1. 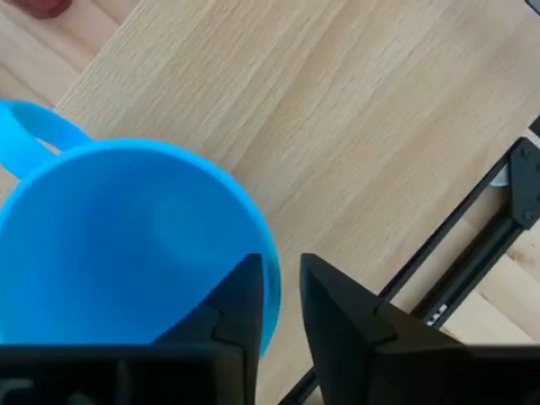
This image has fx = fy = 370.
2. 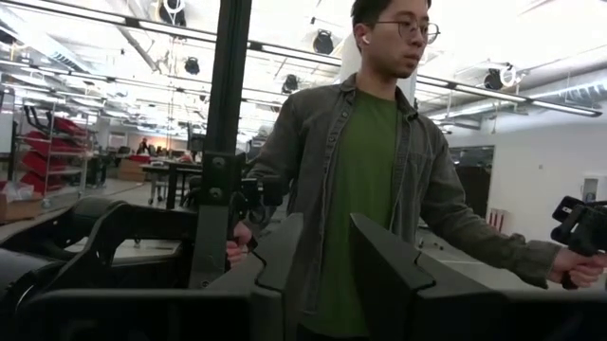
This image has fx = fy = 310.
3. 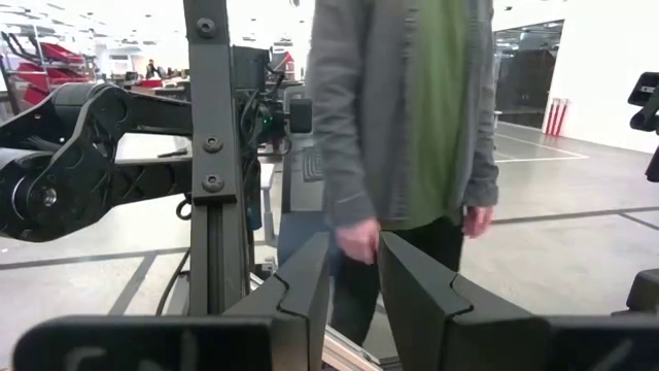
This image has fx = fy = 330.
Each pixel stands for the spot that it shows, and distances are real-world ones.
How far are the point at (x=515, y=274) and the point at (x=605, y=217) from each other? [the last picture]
I get 48.1in.
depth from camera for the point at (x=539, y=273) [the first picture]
Approximately 14.8in.
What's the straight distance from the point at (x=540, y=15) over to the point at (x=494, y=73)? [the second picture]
About 47.9in.
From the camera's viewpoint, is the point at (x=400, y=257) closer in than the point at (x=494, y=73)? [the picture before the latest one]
Yes
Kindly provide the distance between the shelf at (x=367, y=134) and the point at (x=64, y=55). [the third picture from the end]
About 11.1in.
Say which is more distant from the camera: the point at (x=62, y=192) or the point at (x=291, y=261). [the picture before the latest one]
The farther one is the point at (x=62, y=192).
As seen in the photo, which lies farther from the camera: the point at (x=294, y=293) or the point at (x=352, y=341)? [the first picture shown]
The point at (x=294, y=293) is more distant.
